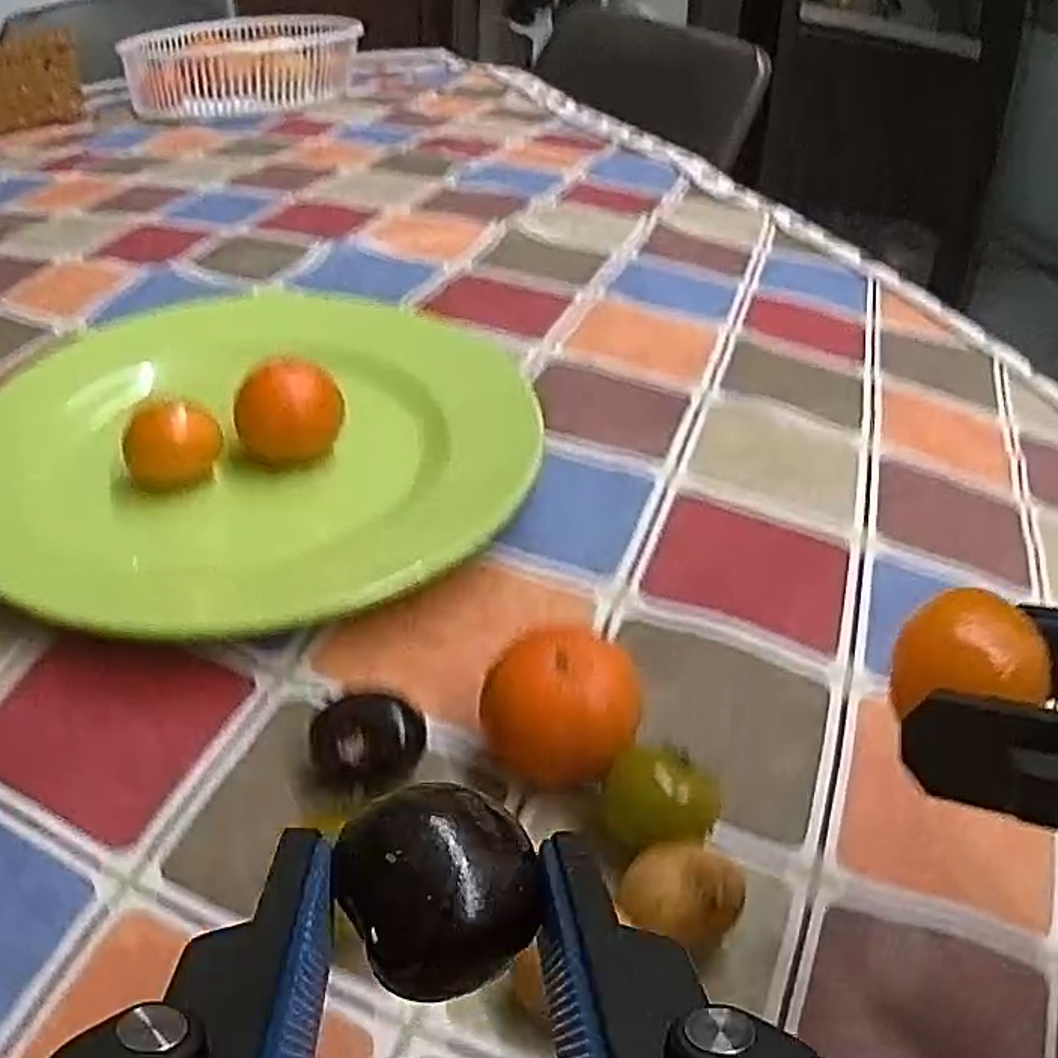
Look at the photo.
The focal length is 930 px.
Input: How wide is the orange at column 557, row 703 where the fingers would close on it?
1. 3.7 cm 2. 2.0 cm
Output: 1. 3.7 cm
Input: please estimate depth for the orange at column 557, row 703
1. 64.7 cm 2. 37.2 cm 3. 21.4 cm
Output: 3. 21.4 cm
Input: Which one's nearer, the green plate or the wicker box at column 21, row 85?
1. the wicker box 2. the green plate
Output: 2. the green plate
